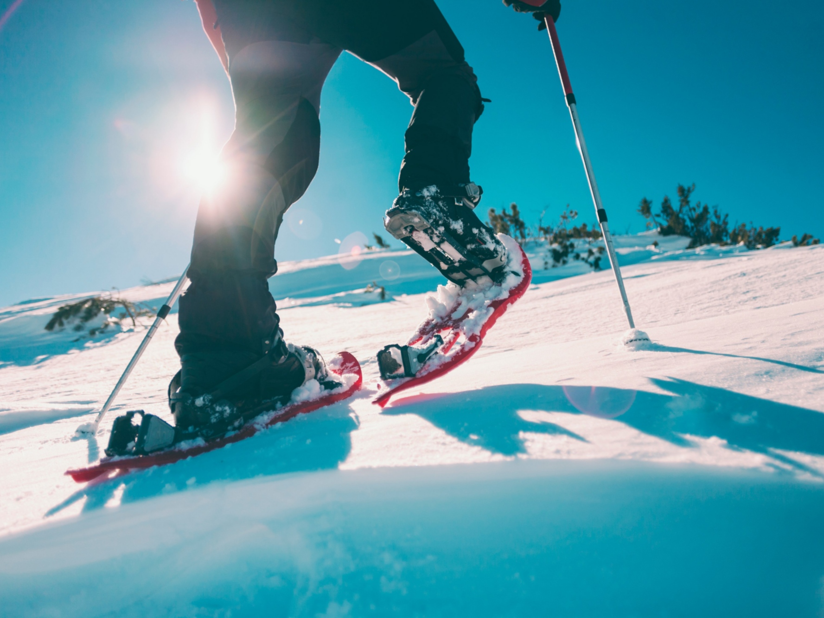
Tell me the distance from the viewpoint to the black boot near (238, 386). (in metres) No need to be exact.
0.74 metres
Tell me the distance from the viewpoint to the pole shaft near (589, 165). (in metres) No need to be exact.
1.07 metres
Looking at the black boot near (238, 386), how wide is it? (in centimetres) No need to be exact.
12 centimetres
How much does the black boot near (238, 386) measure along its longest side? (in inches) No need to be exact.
10 inches
